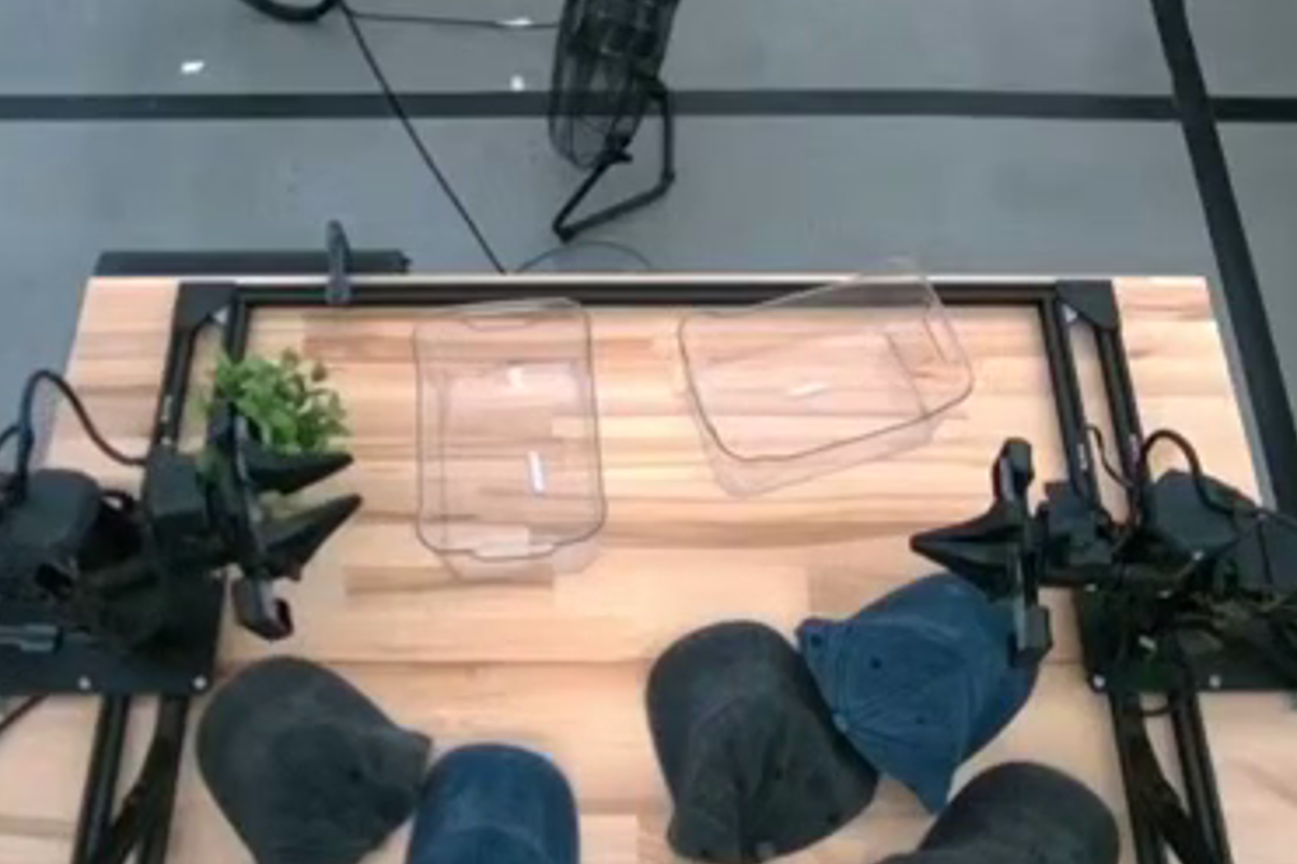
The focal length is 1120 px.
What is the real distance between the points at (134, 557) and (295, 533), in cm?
11.7
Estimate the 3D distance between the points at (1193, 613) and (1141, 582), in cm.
7.8
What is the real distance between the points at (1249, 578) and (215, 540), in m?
0.762
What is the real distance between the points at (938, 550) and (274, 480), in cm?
51.2
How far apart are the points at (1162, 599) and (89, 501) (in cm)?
82.1
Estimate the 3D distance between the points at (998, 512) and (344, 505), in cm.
49.9
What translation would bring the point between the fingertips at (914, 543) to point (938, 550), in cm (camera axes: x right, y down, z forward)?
1.6, 0.5, -1.3
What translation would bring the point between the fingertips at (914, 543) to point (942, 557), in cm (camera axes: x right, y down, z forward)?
2.0, 1.1, -0.7
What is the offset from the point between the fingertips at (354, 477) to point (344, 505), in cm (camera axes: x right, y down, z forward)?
-0.4, 2.0, -1.4
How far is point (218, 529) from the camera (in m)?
0.783
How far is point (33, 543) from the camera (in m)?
0.723
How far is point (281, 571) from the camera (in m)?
0.790
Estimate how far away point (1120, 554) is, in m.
0.853
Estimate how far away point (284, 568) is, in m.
0.792
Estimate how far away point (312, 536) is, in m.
0.807
